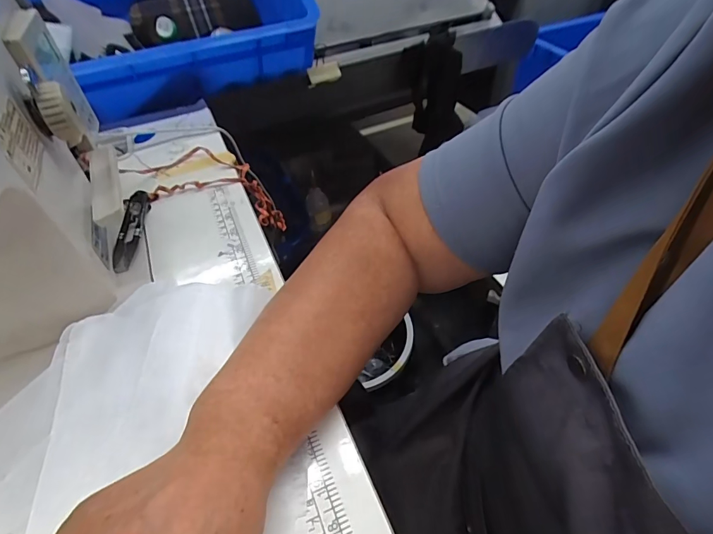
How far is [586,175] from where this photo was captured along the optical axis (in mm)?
206

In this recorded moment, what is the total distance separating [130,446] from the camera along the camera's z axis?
27.3 centimetres

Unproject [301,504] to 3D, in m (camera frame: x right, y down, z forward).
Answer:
(-0.033, 0.144, 0.249)

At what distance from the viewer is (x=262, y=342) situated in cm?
26.5

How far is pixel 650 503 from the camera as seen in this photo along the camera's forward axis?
16.8 cm

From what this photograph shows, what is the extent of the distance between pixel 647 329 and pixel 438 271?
0.15 meters

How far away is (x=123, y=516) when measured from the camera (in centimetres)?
19.3

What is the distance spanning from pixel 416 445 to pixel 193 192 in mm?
353

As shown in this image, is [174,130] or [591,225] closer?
[591,225]

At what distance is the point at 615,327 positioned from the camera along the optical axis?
0.21 meters

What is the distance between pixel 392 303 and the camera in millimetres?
309

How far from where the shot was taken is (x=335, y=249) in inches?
12.15

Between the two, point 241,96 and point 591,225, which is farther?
point 241,96

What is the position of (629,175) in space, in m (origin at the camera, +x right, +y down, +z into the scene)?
(0.132, -0.044, 0.199)

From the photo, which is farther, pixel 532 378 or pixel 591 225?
pixel 532 378

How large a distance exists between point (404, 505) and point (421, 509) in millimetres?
16

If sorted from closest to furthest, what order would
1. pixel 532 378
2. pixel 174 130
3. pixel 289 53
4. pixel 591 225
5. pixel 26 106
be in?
1. pixel 591 225
2. pixel 532 378
3. pixel 26 106
4. pixel 174 130
5. pixel 289 53

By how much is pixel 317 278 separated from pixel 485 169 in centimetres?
13.7

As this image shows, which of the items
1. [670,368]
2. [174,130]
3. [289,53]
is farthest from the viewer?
[289,53]

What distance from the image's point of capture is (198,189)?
449mm

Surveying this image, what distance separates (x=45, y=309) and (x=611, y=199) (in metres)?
0.39

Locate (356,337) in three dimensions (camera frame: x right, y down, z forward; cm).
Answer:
(0.0, 4.9, 28.6)

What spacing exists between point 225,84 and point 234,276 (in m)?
0.40
